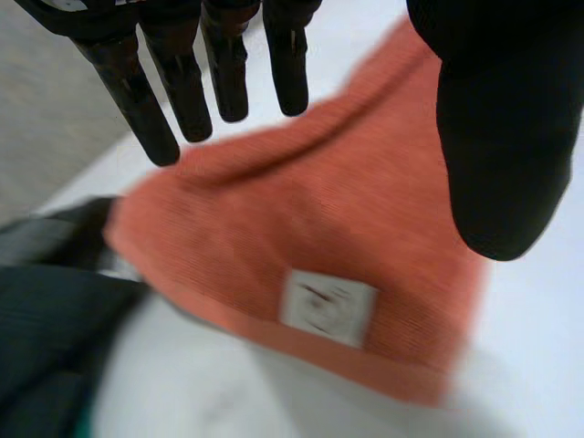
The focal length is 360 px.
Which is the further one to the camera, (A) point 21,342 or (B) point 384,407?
(A) point 21,342

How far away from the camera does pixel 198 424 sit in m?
0.201

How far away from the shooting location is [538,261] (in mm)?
179

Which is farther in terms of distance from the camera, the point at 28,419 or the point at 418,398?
the point at 28,419

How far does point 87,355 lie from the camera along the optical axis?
0.248 m

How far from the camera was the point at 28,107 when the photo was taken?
555mm

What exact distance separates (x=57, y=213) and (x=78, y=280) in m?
0.084

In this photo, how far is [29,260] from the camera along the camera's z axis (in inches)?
11.12

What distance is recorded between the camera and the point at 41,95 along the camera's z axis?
0.558m

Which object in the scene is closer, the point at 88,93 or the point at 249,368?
the point at 249,368

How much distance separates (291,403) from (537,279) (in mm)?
139

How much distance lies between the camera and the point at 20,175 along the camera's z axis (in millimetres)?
585

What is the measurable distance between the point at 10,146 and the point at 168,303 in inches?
19.19

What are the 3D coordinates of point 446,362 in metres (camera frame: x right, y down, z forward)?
(0.071, 0.065, 0.165)

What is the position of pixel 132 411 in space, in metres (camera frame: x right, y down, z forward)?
(-0.101, 0.120, 0.225)

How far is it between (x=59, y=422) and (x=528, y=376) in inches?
10.09

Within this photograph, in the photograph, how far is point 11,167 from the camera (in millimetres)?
574
